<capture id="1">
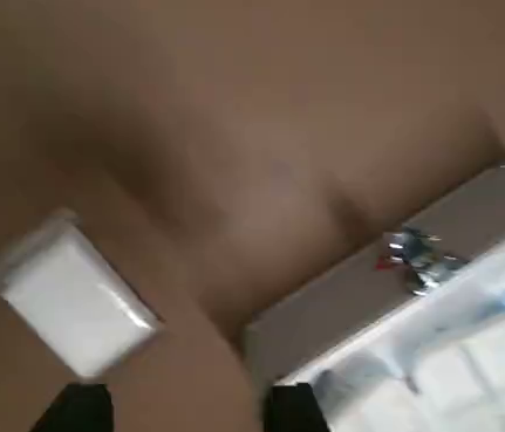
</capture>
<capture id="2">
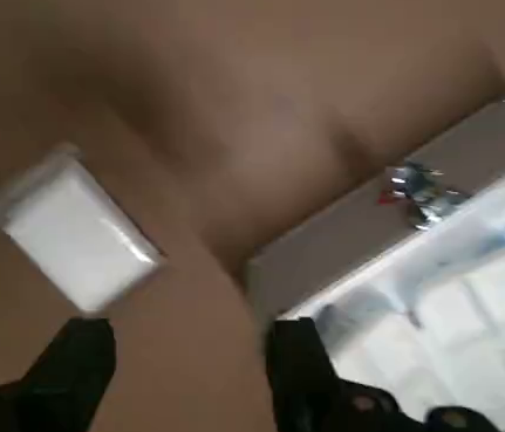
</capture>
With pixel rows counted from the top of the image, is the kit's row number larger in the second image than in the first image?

No.

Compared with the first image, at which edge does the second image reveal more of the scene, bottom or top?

Bottom.

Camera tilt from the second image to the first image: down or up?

Up.

